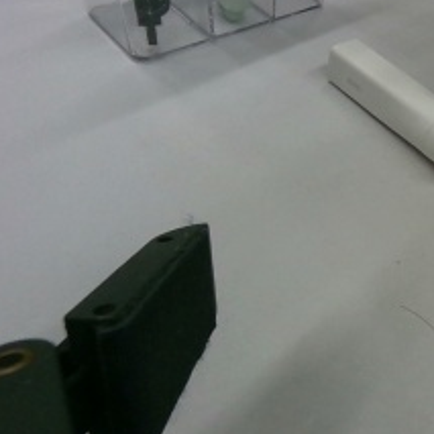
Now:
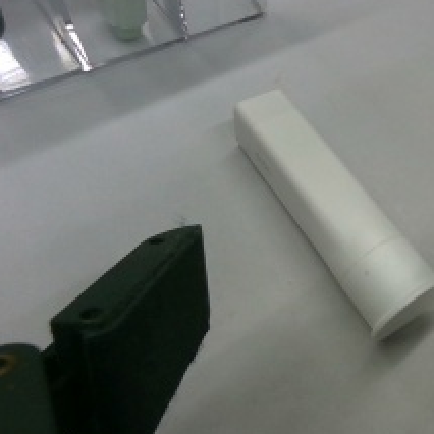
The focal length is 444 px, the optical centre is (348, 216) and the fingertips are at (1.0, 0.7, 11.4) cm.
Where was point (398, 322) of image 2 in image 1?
out of view
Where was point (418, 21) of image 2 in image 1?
[431, 8]
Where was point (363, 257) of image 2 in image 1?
out of view
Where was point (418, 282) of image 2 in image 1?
out of view
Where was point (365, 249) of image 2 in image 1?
out of view
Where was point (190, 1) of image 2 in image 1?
out of view
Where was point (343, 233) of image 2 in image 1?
[421, 110]
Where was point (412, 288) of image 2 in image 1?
out of view
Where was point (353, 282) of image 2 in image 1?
[430, 140]
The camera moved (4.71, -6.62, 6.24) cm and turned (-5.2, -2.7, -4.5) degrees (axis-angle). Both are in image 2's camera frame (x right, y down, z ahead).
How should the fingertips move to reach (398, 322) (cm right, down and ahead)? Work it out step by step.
Same point in image 1: out of view, so can't triangulate
Depth by eye ≈ 12.4 cm
Right of the camera = (x − centre x) × depth ÷ focal length = (398 − 348) × 12.4 ÷ 444 = 1.4 cm
Down from the camera = (y − centre y) × depth ÷ focal length = (322 − 216) × 12.4 ÷ 444 = 3.0 cm
Offset = (right, down, depth) − fingertips = (1.4, 3.0, 12.4) − (1.0, 0.7, 11.4) = (0.4, 2.3, 1.0) cm
Would the fingertips close on that exact spot? no
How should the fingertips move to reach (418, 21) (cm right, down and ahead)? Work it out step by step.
Same point in image 1: (431, 8)
Lens distortion: small
Corrected for the turn = (431, 8) rotated by (5.2, 2.7, 4.5) degrees = (476, -38)
Shift in y = -38 − 21 = -59 px
Pixels from centre = -38 − 216 = -254 px
Depth = (focal length × move down − pixels from centre × move ahead) ÷ shift = (444 × (-6.62) − (-254) × 6.24) ÷ (-59) = (-2939.28 − (-1584.96)) ÷ (-59) = -1354.32 ÷ (-59) = 23.0 cm
Right of the camera = (x − centre x) × depth ÷ focal length = (418 − 348) × 23.0 ÷ 444 = 3.6 cm
Down from the camera = (y − centre y) × depth ÷ focal length = (21 − 216) × 23.0 ÷ 444 = -10.1 cm
Offset = (right, down, depth) − fingertips = (3.6, -10.1, 23.0) − (1.0, 0.7, 11.4) = (2.6, -10.8, 11.6) cm
Would the fingertips close on that exact spot? no
